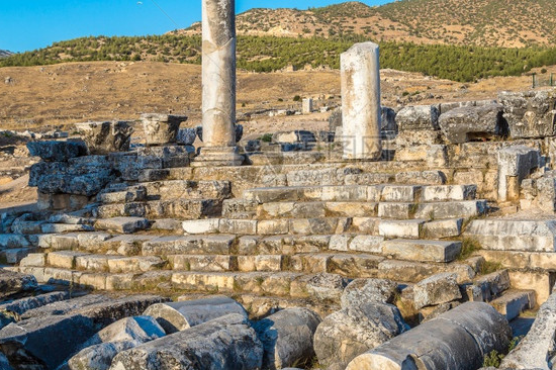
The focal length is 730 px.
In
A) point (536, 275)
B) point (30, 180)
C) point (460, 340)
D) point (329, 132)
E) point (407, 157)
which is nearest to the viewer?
point (460, 340)

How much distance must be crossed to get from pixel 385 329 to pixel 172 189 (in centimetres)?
624

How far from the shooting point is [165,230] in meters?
10.2

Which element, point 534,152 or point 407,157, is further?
point 407,157

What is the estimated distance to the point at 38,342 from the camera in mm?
6054

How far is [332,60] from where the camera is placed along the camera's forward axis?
5722 cm

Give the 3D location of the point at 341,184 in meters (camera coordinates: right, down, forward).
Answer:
(0.87, -0.01, 10.10)

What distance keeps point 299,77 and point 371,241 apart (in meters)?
42.2

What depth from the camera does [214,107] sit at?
12728 millimetres

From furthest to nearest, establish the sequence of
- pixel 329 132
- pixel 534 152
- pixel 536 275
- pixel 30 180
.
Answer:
pixel 329 132
pixel 30 180
pixel 534 152
pixel 536 275

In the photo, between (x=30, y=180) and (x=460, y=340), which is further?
(x=30, y=180)

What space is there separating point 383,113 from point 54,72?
46690 millimetres

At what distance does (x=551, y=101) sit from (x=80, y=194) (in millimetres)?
7332

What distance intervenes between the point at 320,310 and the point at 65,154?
7482 millimetres

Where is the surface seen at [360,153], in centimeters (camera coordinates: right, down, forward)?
(128, -50, 1138)

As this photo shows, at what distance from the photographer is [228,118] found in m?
12.7

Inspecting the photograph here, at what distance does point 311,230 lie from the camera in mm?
8960

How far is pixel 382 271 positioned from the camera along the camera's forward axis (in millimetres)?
7665

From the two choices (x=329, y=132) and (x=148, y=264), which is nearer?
(x=148, y=264)

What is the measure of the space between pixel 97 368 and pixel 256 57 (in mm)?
60413

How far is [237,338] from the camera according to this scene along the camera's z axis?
558 cm

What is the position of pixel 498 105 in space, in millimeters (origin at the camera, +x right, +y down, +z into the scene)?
(3010, -1081, 9858)

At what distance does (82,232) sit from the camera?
1053cm
